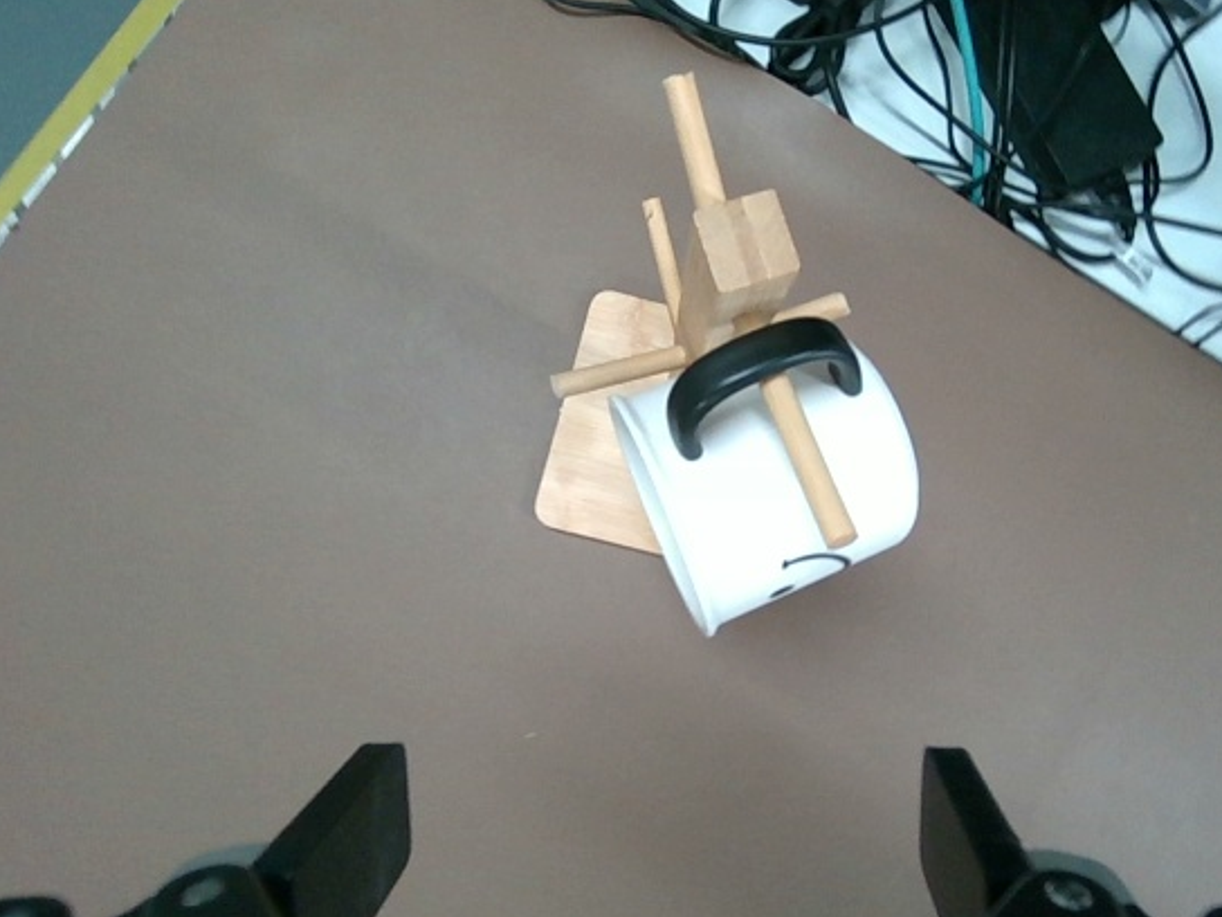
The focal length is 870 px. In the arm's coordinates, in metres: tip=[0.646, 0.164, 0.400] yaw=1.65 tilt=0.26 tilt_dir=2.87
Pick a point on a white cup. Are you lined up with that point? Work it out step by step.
White cup: pixel (728, 513)
Spot straight below the gripper: (649, 659)
Gap right in the image ≈ 0.024 m
Gap up in the image ≈ 0.063 m
Image right, in the arm's axes = (cos(yaw), sin(yaw)) = (cos(1.65), sin(1.65)) = (-0.079, 0.997)
Image up, in the arm's axes = (-sin(yaw), cos(yaw)) = (-0.997, -0.079)
Move = gap right * image right + gap up * image up = 0.024 * (-0.079, 0.997) + 0.063 * (-0.997, -0.079) = (-0.065, 0.019) m
Target = tip + move = (0.646, 0.164) + (-0.065, 0.019) = (0.581, 0.183) m
Length of the move = sqrt((-0.065)^2 + 0.019^2) = 0.068 m
Lined up (within 0.02 m)? 0.068 >= 0.02, so no
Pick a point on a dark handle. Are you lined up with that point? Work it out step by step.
Dark handle: pixel (753, 356)
Spot straight below the gripper: (649, 659)
Gap right in the image ≈ 0.030 m
Gap up in the image ≈ 0.107 m
Image right, in the arm's axes = (cos(yaw), sin(yaw)) = (cos(1.65), sin(1.65)) = (-0.079, 0.997)
Image up, in the arm's axes = (-sin(yaw), cos(yaw)) = (-0.997, -0.079)
Move = gap right * image right + gap up * image up = 0.030 * (-0.079, 0.997) + 0.107 * (-0.997, -0.079) = (-0.109, 0.021) m
Target = tip + move = (0.646, 0.164) + (-0.109, 0.021) = (0.537, 0.185) m
Length of the move = sqrt((-0.109)^2 + 0.021^2) = 0.111 m
Lined up (within 0.02 m)? 0.111 >= 0.02, so no
